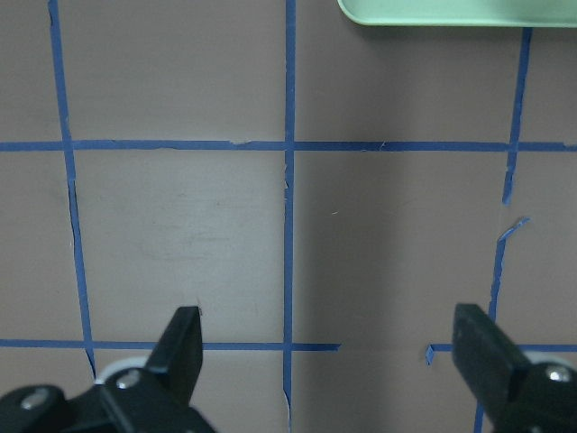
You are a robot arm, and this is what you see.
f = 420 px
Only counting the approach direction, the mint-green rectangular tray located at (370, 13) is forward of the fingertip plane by 29.9 centimetres.
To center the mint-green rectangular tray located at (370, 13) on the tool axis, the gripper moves 5.4 centimetres to the right and 18.0 centimetres up.
